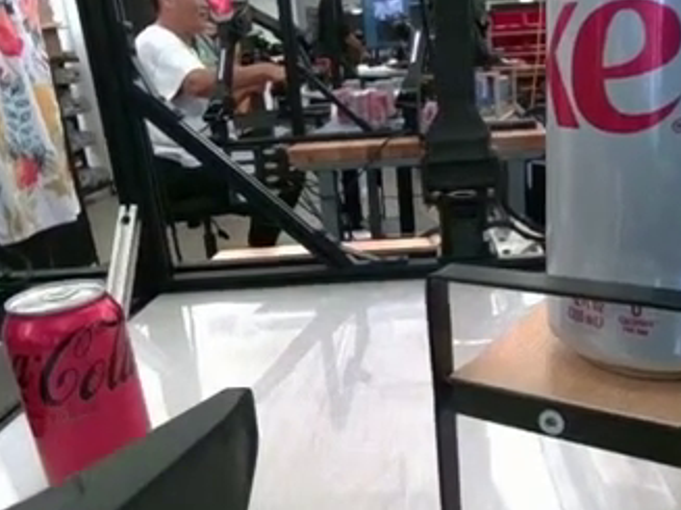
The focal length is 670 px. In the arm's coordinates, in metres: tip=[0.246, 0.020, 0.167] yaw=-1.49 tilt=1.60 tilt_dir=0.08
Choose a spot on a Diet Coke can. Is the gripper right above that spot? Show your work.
Diet Coke can: pixel (677, 13)
Where the gripper would land: below the image
Offset right in the image: about 0.051 m
Offset up in the image: about 0.066 m
Image right, in the arm's axes = (cos(yaw), sin(yaw)) = (cos(-1.49), sin(-1.49)) = (0.081, -0.997)
Image up, in the arm's axes = (-sin(yaw), cos(yaw)) = (0.997, 0.081)
Move = offset right * image right + offset up * image up = 0.051 * (0.081, -0.997) + 0.066 * (0.997, 0.081) = (0.070, -0.046) m
Goal = tip + move = (0.246, 0.020) + (0.070, -0.046) = (0.316, -0.026) m
Length of the move = sqrt(0.070^2 + (-0.046)^2) = 0.084 m
Lined up (within 0.02 m)? 0.084 >= 0.02, so no
